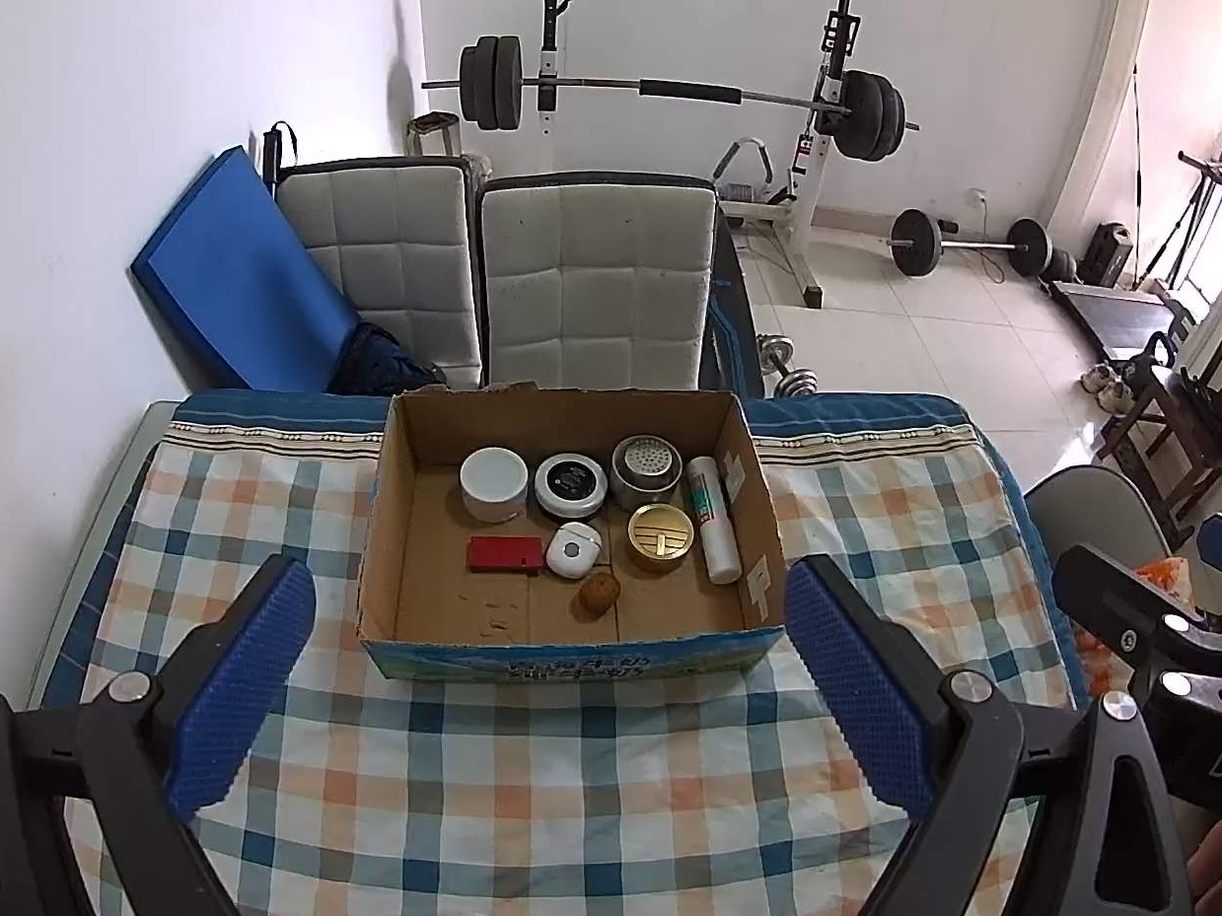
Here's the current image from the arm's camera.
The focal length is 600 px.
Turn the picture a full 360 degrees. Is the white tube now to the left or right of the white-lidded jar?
right
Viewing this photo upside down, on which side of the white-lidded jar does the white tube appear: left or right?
left
